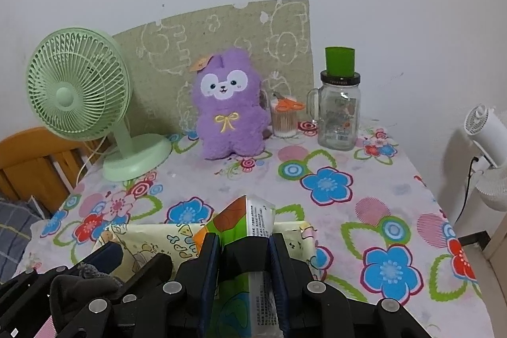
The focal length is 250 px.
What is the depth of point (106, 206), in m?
0.401
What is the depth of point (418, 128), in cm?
52.7
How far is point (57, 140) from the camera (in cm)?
58.7
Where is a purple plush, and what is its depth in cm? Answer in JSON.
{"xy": [225, 92], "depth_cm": 42.7}
